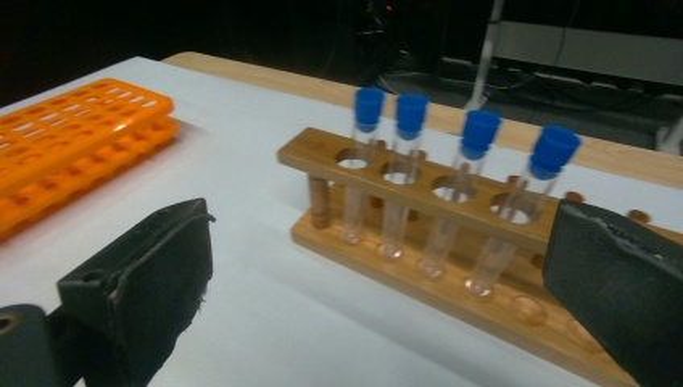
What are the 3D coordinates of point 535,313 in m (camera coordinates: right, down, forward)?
(0.115, 0.070, 0.205)

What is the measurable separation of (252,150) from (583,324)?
33.7cm

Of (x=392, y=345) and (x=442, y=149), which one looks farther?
(x=442, y=149)

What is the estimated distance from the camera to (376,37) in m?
1.83

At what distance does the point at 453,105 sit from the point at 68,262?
1.73 m

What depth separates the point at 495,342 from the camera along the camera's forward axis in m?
0.21

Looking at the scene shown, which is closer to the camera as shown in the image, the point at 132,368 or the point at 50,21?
the point at 132,368

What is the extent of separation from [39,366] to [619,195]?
1.244 feet

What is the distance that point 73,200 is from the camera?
319 mm

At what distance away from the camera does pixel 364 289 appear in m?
0.24

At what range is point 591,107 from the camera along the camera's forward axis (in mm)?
1659

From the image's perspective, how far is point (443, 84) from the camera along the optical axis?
1912 millimetres

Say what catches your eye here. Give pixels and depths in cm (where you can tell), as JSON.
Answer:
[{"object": "wooden rack", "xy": [435, 218]}, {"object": "orange tube rack", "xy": [73, 128], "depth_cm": 33.0}]

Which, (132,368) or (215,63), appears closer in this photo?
(132,368)

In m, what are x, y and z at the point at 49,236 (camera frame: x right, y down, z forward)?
(-0.241, 0.035, 0.287)

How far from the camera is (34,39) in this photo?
3.154 feet

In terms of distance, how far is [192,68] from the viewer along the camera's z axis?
601 millimetres

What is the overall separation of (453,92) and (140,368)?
196.4cm
